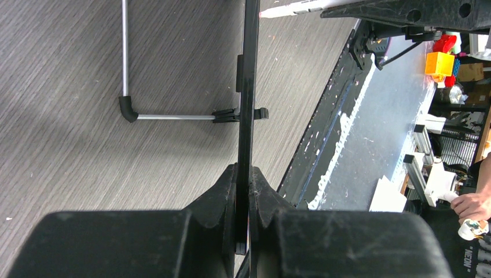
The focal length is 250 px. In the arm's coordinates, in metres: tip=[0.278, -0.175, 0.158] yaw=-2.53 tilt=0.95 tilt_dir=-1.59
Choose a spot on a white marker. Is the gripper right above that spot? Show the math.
White marker: at (271, 14)
Going straight down, the gripper lands at: (153, 141)
Gap right in the image ≈ 0.082 m
Gap up in the image ≈ 0.119 m
Image right, in the arm's axes = (cos(yaw), sin(yaw)) = (cos(-2.53), sin(-2.53)) = (-0.819, -0.574)
Image up, in the arm's axes = (-sin(yaw), cos(yaw)) = (0.574, -0.819)
Move = gap right × image right + gap up × image up = 0.082 × (-0.819, -0.574) + 0.119 × (0.574, -0.819) = (0.001, -0.145) m
New position = tip + move = (0.278, -0.175) + (0.001, -0.145) = (0.279, -0.320) m
Distance to move = √(0.001² + (-0.145)²) = 0.145 m
Lined up (within 0.02 m)? 0.145 ≥ 0.02, so no
